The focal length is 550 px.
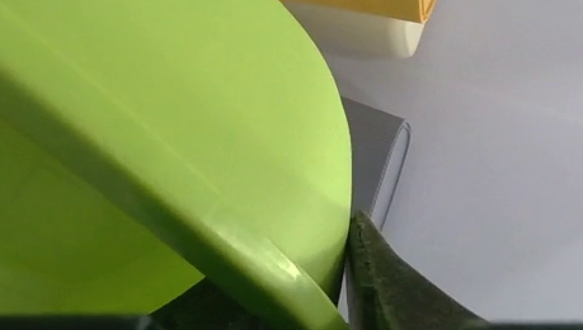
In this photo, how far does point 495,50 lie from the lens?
819mm

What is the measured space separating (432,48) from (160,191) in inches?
32.51

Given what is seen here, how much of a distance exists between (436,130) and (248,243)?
79.0 cm

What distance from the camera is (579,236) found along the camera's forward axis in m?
0.769

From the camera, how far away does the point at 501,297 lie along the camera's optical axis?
0.793m

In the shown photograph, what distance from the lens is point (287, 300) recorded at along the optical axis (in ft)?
0.276

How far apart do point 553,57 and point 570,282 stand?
33.3 cm

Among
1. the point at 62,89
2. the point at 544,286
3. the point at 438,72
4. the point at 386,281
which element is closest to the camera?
the point at 62,89

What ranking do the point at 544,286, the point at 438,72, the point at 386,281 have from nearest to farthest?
the point at 386,281
the point at 544,286
the point at 438,72

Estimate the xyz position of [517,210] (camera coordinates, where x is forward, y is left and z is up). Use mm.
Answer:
(796, -336, -67)

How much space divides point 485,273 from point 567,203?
157mm

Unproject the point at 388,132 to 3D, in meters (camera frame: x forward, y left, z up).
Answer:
(0.623, -0.111, 0.037)

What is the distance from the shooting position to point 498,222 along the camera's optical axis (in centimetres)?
80.2

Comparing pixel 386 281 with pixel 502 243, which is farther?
pixel 502 243

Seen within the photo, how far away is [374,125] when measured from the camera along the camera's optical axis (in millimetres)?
629

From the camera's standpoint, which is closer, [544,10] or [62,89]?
[62,89]

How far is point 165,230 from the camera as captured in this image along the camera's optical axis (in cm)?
7.9

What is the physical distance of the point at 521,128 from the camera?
2.632 ft

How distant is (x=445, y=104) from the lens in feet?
2.735

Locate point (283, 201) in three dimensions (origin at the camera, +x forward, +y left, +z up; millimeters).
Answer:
(107, 1, -7)

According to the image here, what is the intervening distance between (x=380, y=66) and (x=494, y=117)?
0.193 m

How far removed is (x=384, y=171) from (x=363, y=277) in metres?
0.523
